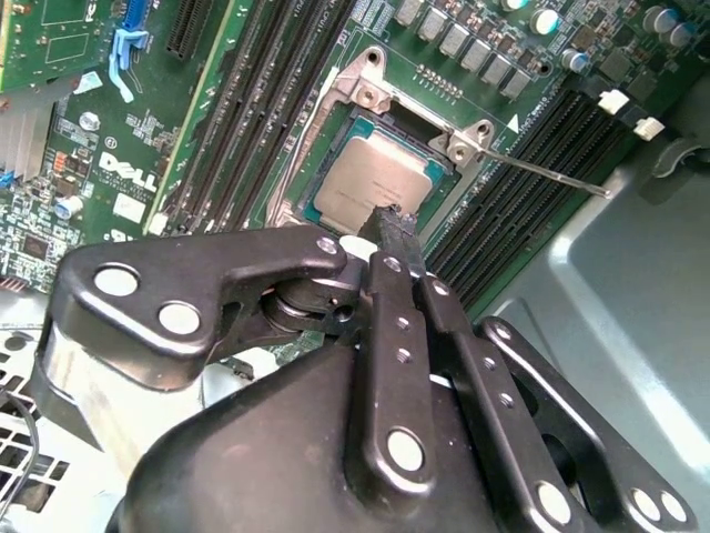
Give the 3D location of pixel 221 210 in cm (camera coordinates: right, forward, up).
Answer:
(-6.2, 20.6, 2.5)

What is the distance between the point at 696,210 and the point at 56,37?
22.1cm

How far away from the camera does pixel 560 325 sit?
0.190 meters

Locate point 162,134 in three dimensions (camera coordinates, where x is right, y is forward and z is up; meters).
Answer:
(-0.084, 0.191, 0.057)

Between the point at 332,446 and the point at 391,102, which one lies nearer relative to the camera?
the point at 332,446

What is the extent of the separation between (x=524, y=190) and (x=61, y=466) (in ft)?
0.917

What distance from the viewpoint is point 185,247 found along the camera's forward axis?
0.084 m

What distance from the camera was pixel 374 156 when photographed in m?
0.188

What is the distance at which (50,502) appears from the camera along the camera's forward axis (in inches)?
8.70

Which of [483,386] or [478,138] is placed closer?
[483,386]

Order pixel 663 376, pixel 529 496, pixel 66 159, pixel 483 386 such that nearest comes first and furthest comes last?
pixel 529 496 → pixel 483 386 → pixel 663 376 → pixel 66 159

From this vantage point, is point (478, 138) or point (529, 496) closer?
point (529, 496)

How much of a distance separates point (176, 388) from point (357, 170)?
0.139m

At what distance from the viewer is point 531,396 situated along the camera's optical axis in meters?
0.107

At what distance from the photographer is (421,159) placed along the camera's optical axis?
7.48 inches

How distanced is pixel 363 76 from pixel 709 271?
144mm

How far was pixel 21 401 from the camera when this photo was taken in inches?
9.66

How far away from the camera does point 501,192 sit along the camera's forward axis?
0.205 meters

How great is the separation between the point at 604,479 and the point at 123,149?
0.209m

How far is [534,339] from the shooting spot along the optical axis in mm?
201

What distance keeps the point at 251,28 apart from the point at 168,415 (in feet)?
0.496

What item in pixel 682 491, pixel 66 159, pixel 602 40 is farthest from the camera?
pixel 66 159

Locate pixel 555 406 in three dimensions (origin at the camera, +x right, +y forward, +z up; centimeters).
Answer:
(4.7, 10.2, -3.3)
